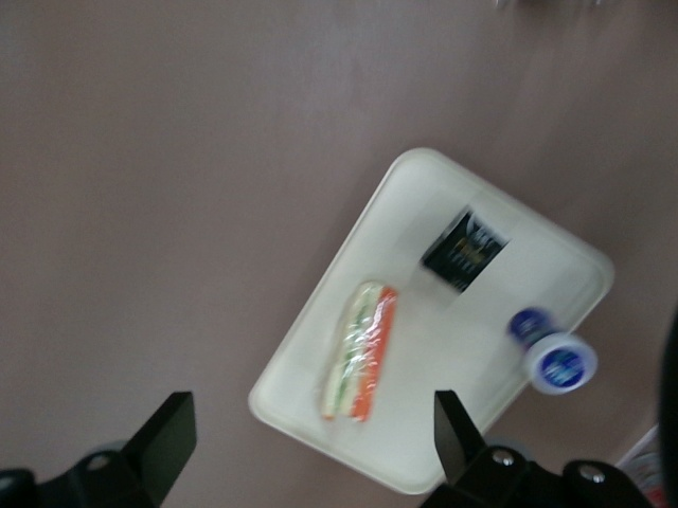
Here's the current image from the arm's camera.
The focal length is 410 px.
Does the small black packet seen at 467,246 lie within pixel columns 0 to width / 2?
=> no
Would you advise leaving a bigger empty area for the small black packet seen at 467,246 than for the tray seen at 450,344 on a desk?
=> no
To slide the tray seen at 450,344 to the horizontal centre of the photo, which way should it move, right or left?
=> left
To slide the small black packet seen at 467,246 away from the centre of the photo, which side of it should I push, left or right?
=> left
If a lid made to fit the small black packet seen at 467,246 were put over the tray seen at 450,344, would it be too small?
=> yes
